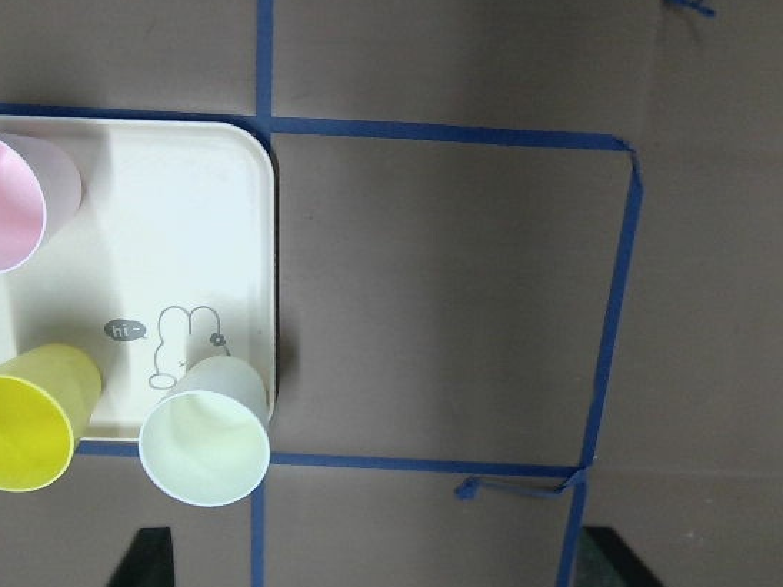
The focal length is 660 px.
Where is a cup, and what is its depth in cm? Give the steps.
Pixel: (13, 422)
Edges: (0, 365), (57, 478)
Span in the image = √((57 − 0)² + (478 − 365)²) = 127 px
Physical span ≈ 7.6 cm
Depth = focal length × physical span / span in the image = 660 × 7.6 / 127 = 39.5 cm
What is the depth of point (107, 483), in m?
0.49
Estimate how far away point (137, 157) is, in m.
0.42
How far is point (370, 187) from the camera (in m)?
0.43
